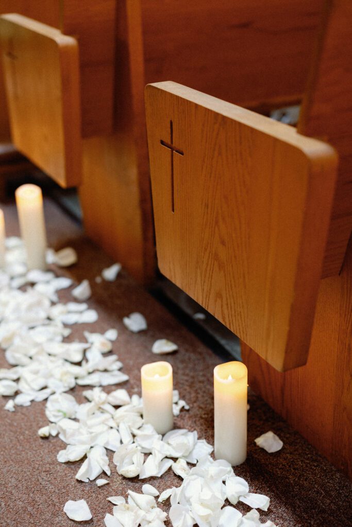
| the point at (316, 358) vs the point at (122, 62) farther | The point at (122, 62). |
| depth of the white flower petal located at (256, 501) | 156cm. |
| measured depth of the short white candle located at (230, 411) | 161cm. |
